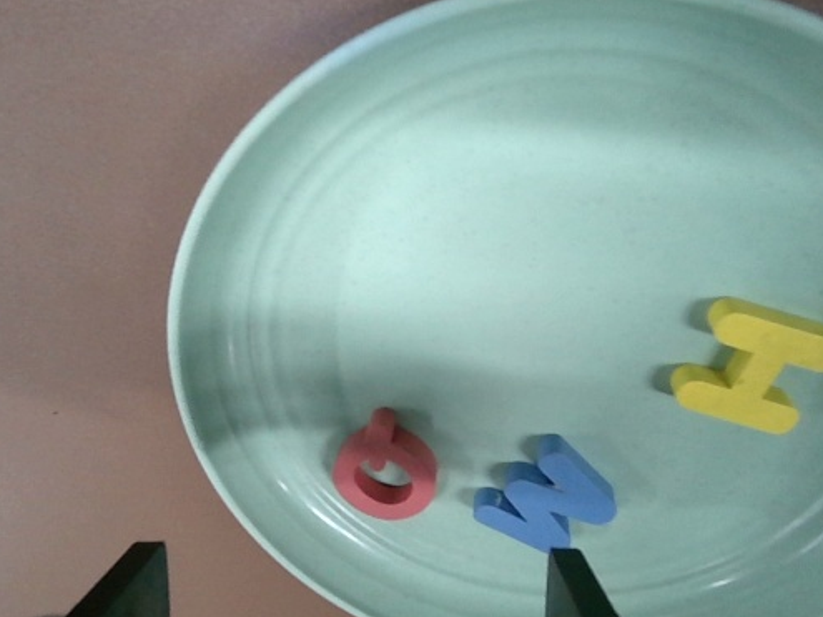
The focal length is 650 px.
Tell me, which is closer to the gripper's fingertips: the blue letter at 547,494 or the mint plate at 527,180?
[1] the mint plate
[2] the blue letter
2
Seen from the wrist camera, is moving the red letter at 389,466 toward the blue letter at 547,494 a move to the right or to the left?
[1] right
[2] left
1
Direction in the image for moving the red letter at 389,466 to the mint plate at 527,180? Pick up or down.
[1] up
[2] down
1
